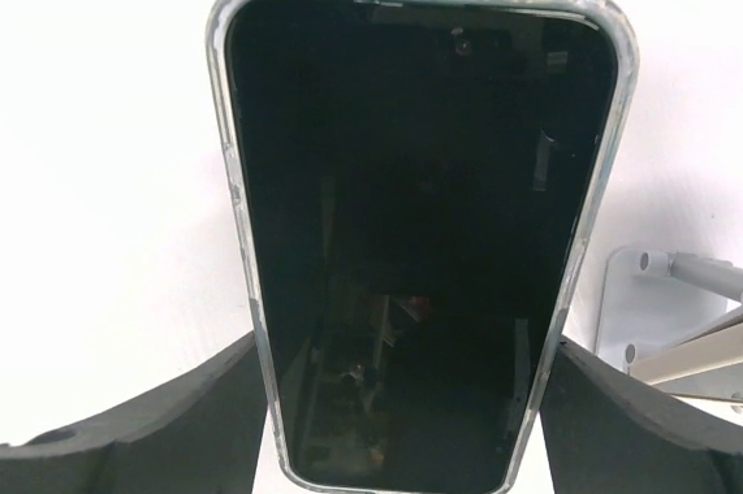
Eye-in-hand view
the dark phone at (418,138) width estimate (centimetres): 6.6
